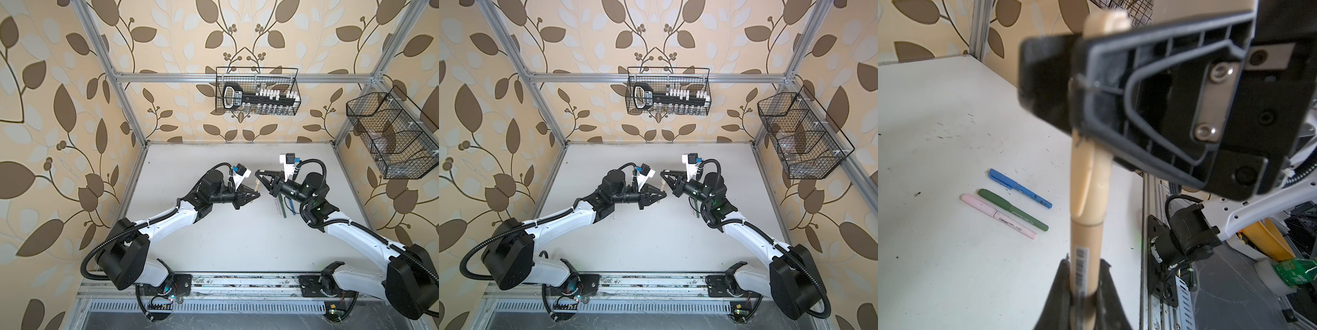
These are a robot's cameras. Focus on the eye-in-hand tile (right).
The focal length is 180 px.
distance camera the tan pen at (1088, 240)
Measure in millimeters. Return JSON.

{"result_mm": 62}

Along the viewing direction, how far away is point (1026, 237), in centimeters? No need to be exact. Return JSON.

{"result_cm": 31}

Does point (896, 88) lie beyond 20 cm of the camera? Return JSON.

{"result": true}

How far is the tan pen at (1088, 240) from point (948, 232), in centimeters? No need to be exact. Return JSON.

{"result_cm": 30}

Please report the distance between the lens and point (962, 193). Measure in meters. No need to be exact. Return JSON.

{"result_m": 0.30}

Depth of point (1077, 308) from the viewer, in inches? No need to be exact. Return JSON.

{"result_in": 3}

